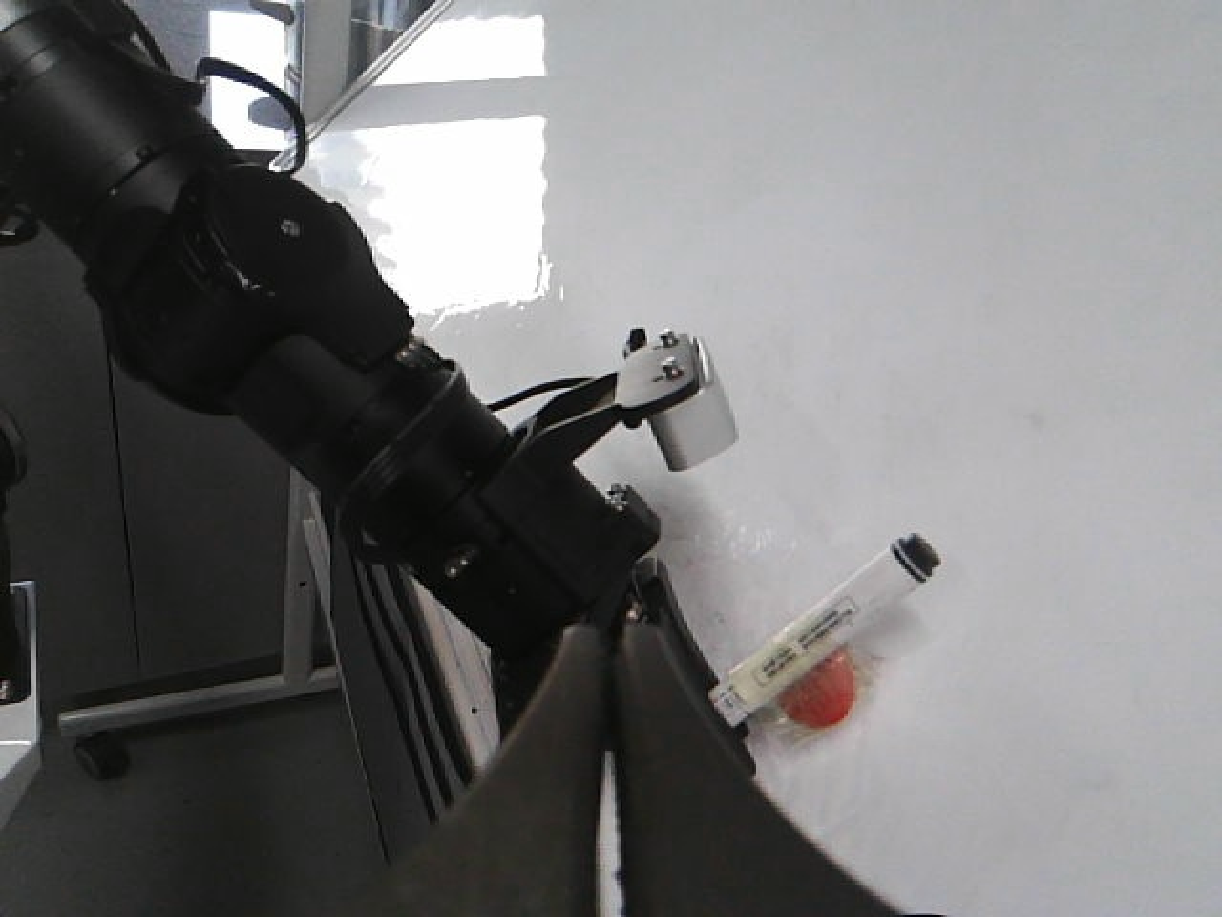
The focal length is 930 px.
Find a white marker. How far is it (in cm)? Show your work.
Location: (905, 564)
Endpoints: (718, 711), (929, 546)
Apparent size = sqrt((929 - 718)^2 + (711 - 546)^2) = 268 px
Physical size: about 9.4 cm
Distance from the camera = focal length * physical size / apparent size = 930 * 9.4 / 268 = 32.6 cm
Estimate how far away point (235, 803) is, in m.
1.22
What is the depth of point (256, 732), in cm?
129.8
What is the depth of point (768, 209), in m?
0.44
